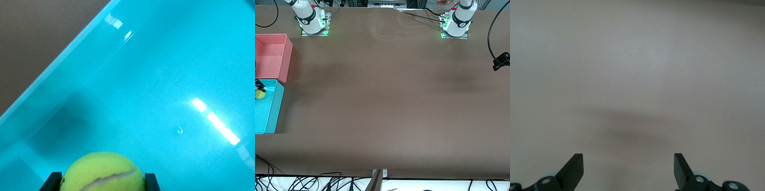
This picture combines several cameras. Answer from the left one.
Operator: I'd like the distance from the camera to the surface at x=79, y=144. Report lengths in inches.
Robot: around 9.5 in
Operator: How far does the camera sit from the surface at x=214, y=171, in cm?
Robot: around 24.9 cm
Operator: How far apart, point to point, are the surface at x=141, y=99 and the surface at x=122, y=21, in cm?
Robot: around 9.4 cm
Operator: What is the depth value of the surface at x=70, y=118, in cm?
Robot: around 23.9 cm
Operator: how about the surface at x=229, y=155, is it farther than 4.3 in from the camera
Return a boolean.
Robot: true
